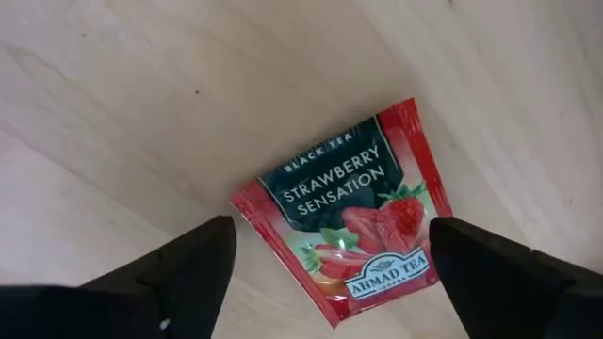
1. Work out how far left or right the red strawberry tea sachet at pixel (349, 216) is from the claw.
Right: 0.6cm
